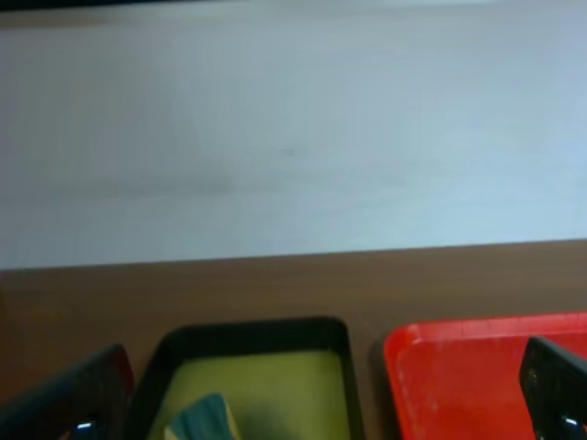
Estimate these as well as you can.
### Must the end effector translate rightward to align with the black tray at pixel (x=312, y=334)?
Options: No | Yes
No

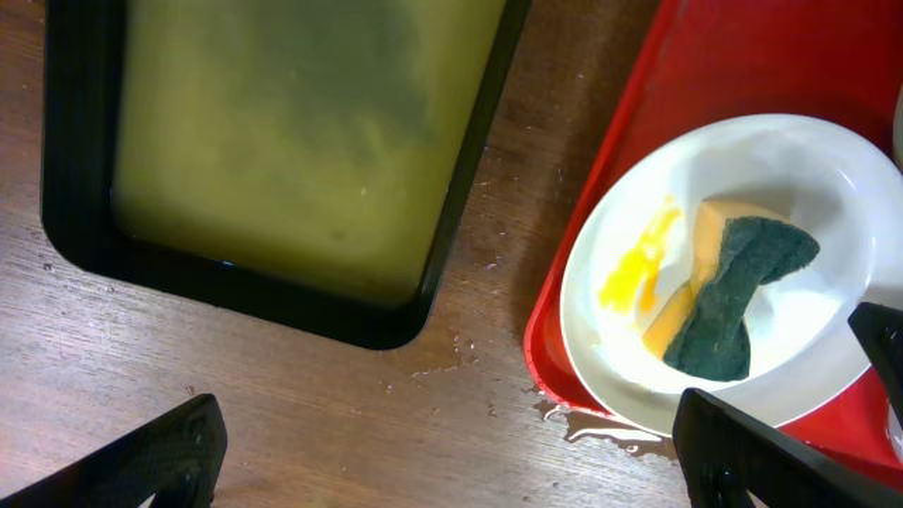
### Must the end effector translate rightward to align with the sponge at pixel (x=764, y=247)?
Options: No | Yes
Yes

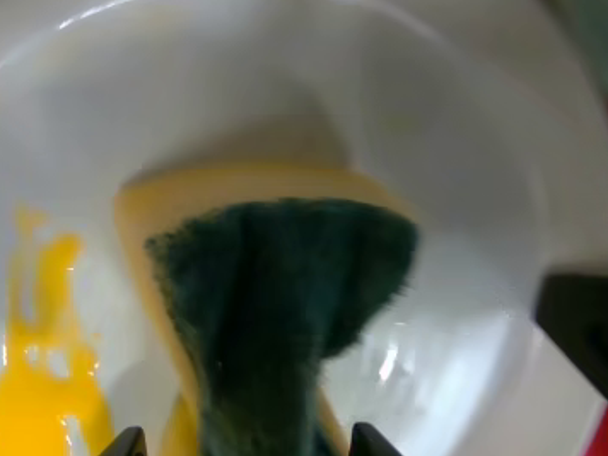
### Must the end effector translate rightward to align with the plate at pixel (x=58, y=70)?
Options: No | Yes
No

